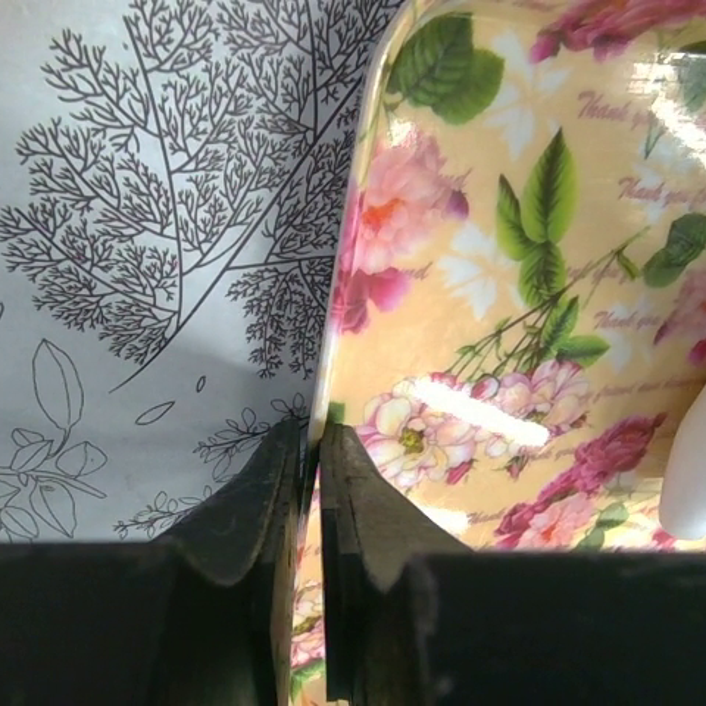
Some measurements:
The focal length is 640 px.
<question>When the floral tray at pixel (x=647, y=168) is dragged toward the photo's centre, which side of it leads, left or right?
[A] right
[B] left</question>
<answer>[B] left</answer>
<question>If the robot turns its camera a little to the left, does the floral tray at pixel (x=647, y=168) move toward the middle of the view?
[A] no
[B] yes</question>
<answer>[A] no</answer>
